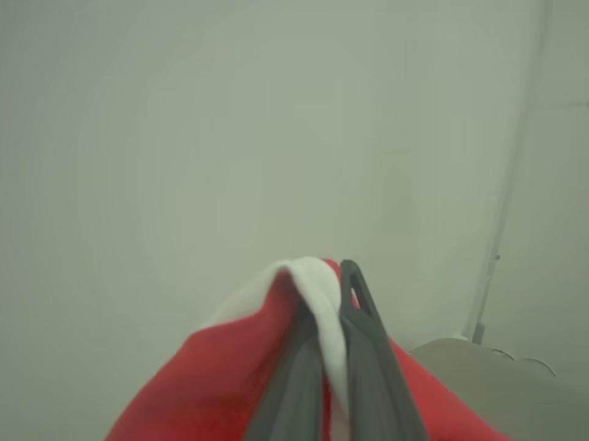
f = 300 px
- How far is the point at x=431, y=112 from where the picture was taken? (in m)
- 0.601 metres.
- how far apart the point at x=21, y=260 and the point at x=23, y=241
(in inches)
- 0.9 inches.
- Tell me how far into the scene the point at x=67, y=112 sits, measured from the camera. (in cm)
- 36.0 centimetres.
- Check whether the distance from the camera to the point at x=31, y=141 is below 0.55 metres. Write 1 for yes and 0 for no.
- 1
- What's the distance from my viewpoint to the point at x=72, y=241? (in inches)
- 15.3 inches.
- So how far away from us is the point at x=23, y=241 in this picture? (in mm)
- 363 millimetres.
